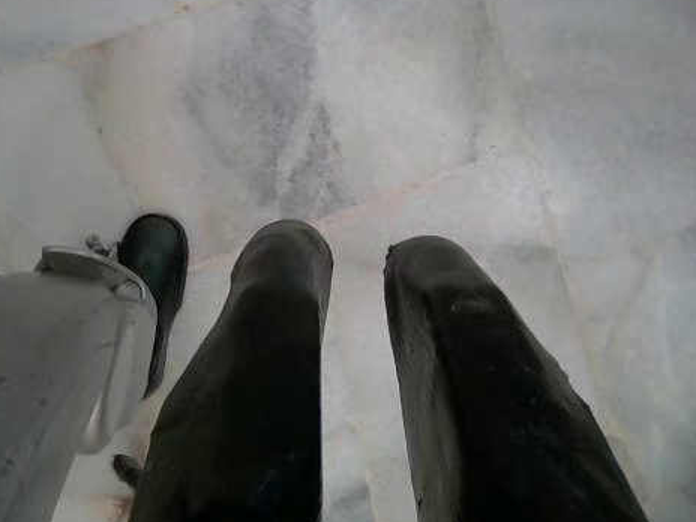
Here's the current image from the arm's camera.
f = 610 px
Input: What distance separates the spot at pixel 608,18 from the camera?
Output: 67.9 cm
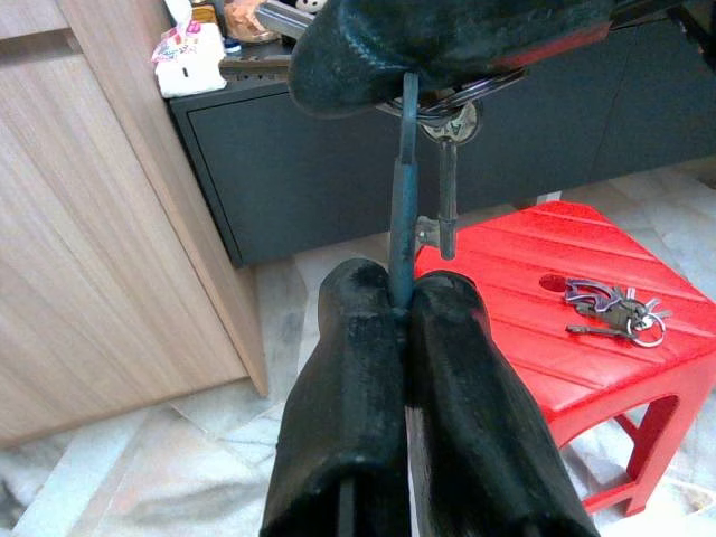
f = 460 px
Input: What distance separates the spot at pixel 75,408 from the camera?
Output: 82.1 cm
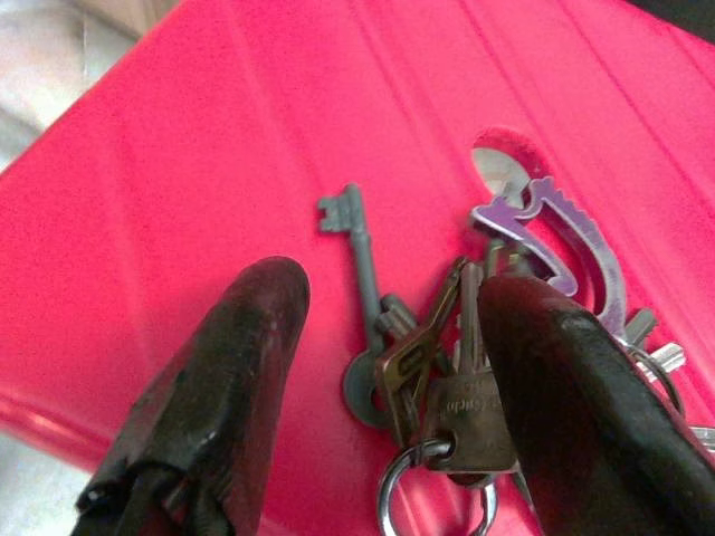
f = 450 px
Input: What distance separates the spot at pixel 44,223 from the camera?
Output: 10.8 cm
